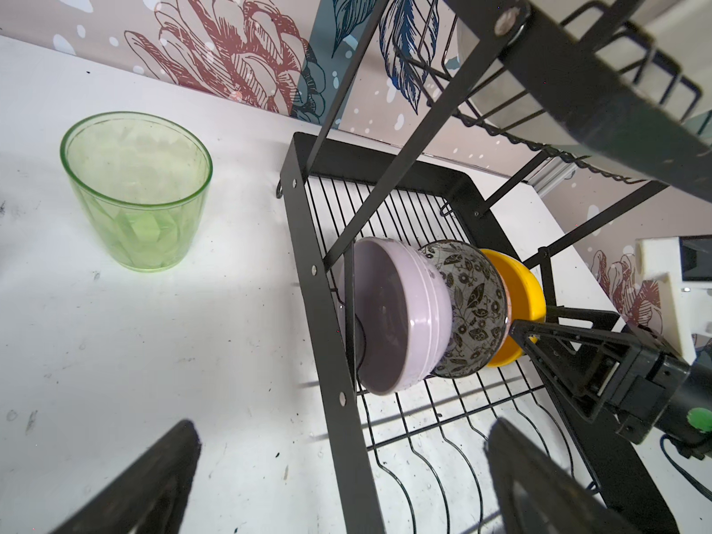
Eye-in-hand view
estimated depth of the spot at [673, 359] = 21.6 centimetres
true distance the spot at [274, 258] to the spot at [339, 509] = 20.6 centimetres
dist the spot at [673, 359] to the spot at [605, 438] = 14.9 centimetres
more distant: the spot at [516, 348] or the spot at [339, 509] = the spot at [516, 348]
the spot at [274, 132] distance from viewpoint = 40.9 centimetres
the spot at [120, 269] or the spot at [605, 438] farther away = the spot at [605, 438]
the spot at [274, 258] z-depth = 30.5 centimetres
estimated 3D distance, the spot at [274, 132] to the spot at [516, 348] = 37.8 centimetres
